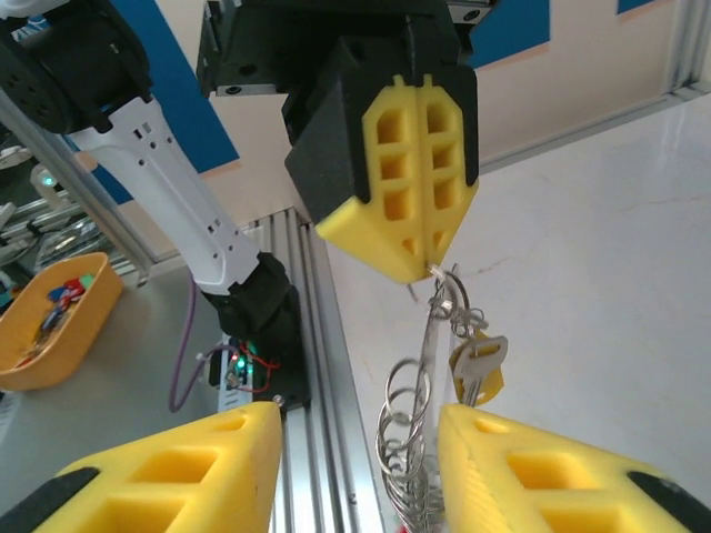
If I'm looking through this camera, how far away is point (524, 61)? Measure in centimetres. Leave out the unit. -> 70.9
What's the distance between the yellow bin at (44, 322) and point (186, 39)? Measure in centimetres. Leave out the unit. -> 53.8
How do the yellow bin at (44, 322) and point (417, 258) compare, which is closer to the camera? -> point (417, 258)
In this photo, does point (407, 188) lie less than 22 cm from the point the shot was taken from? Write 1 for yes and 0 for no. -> 1
